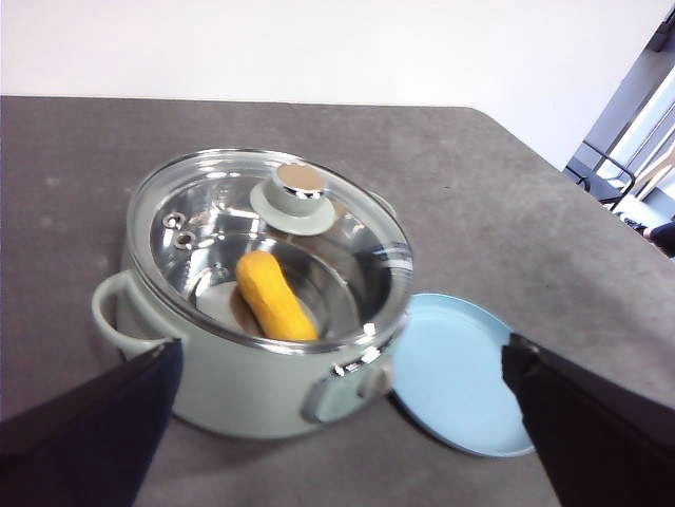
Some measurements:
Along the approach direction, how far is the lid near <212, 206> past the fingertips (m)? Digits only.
0.320

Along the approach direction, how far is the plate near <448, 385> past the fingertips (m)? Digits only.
0.309

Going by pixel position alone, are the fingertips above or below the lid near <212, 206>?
below

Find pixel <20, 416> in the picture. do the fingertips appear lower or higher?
higher

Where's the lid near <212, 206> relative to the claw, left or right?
left

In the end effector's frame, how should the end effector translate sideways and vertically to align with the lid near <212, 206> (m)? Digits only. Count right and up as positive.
(-0.124, -0.043)

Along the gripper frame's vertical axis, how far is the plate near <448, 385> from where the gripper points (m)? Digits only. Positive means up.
-0.233

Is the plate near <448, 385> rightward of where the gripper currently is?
yes

